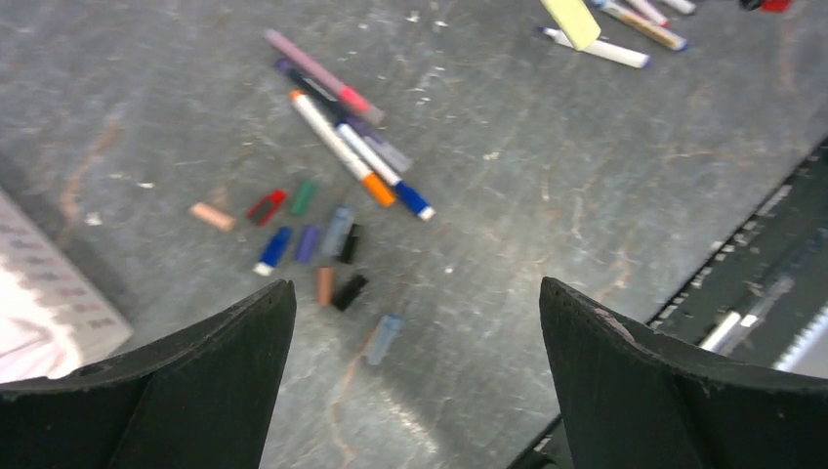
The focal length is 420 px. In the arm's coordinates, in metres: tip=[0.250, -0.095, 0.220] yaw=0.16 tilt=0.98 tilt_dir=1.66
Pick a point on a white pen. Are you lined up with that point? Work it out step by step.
White pen: at (607, 51)
Spot straight below the gripper: (392, 280)
Offset right in the image ~ 0.202 m
Offset up in the image ~ 0.212 m
Image right, in the arm's axes = (cos(yaw), sin(yaw)) = (cos(0.16), sin(0.16)) = (0.987, 0.159)
Image up, in the arm's axes = (-sin(yaw), cos(yaw)) = (-0.159, 0.987)
Move = offset right * image right + offset up * image up = 0.202 * (0.987, 0.159) + 0.212 * (-0.159, 0.987) = (0.166, 0.241) m
Goal = tip + move = (0.250, -0.095) + (0.166, 0.241) = (0.416, 0.146) m
Length of the move = sqrt(0.166**2 + 0.241**2) = 0.293 m
Lined up (within 0.02 m)? 0.293 >= 0.02, so no
